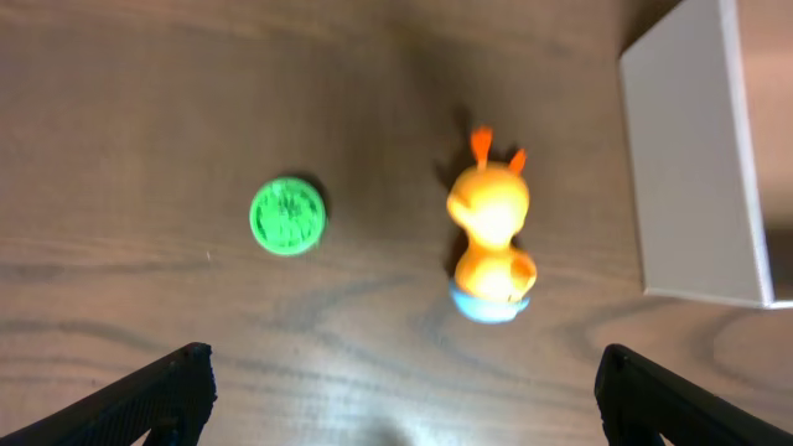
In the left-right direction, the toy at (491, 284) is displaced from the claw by 5.7 cm to the right.
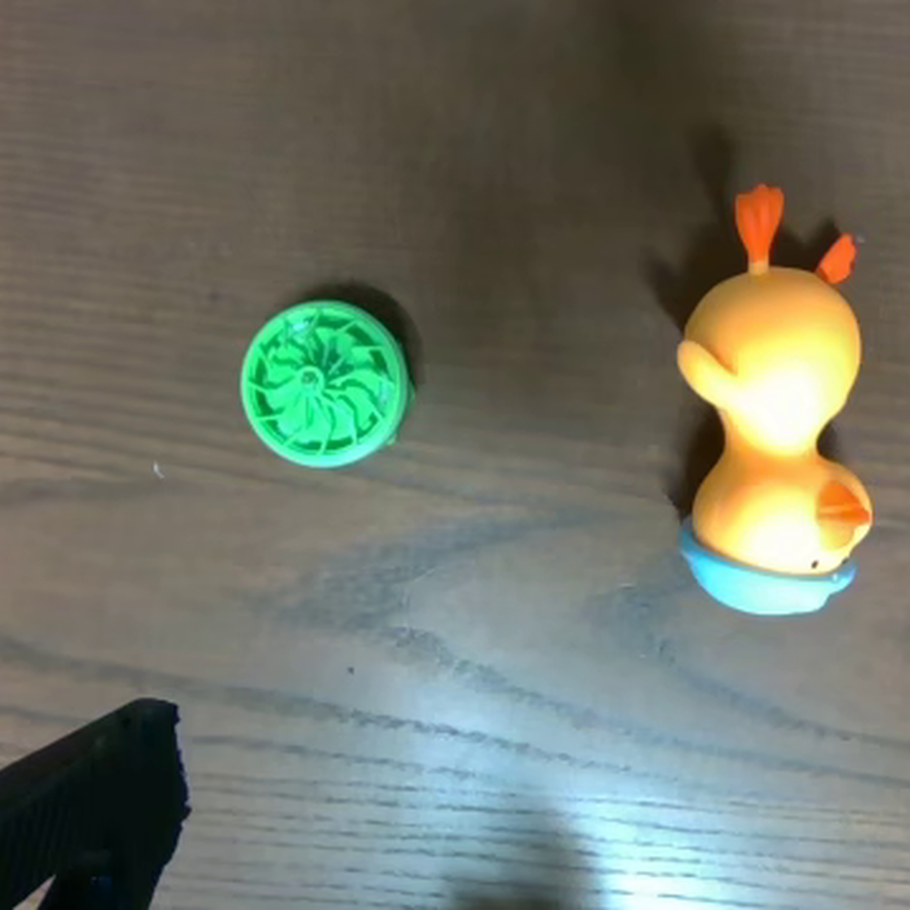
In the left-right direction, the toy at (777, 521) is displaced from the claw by 6.1 cm to the right.
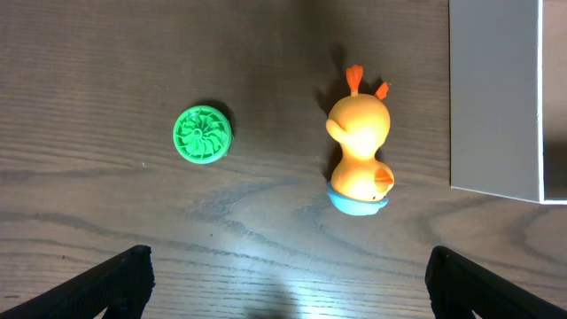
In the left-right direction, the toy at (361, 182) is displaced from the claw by 6.1 cm to the right.
